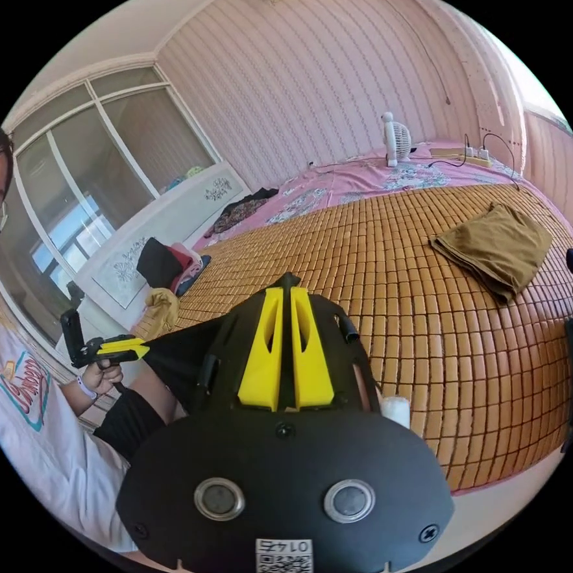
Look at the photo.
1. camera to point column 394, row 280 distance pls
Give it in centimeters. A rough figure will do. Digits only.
33
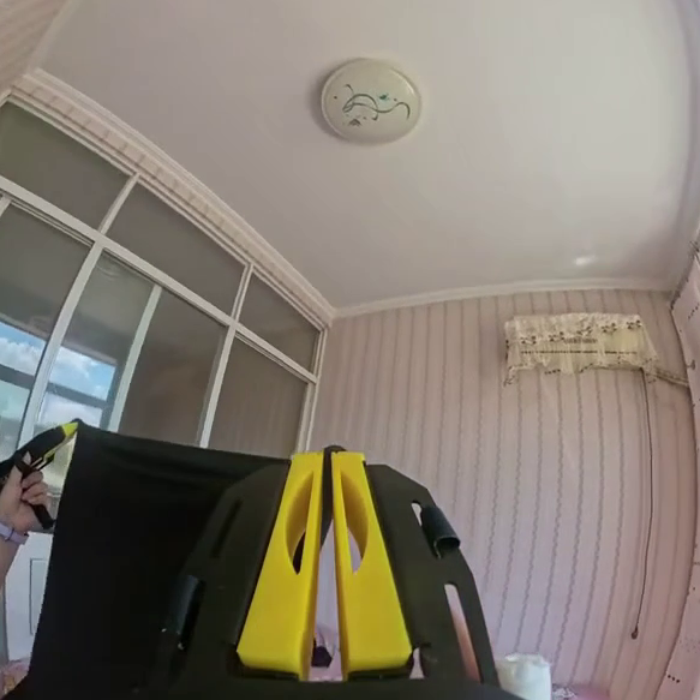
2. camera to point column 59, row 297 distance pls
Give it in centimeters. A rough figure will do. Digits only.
123
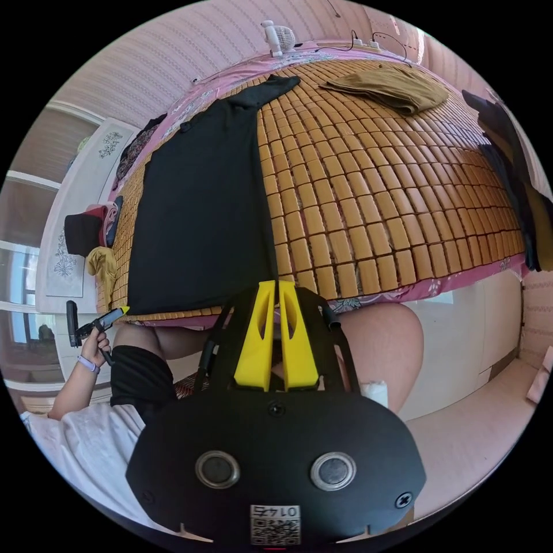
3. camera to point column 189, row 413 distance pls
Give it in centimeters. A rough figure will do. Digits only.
4
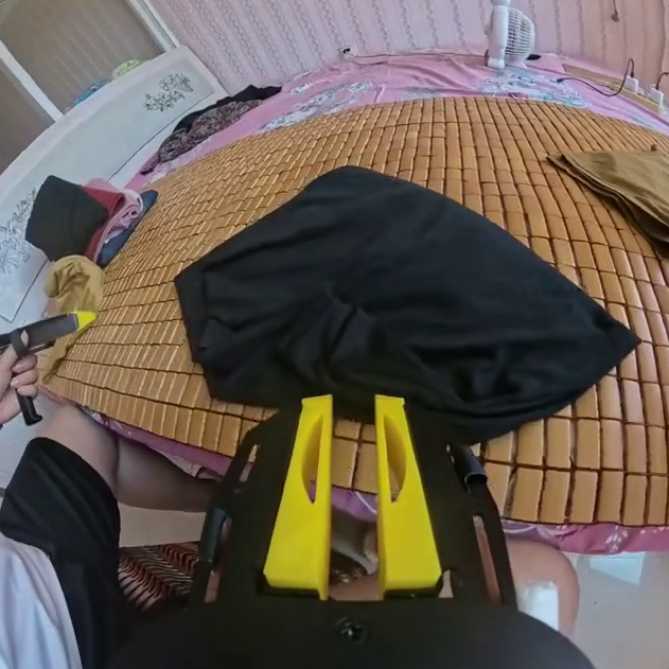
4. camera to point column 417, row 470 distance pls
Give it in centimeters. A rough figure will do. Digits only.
7
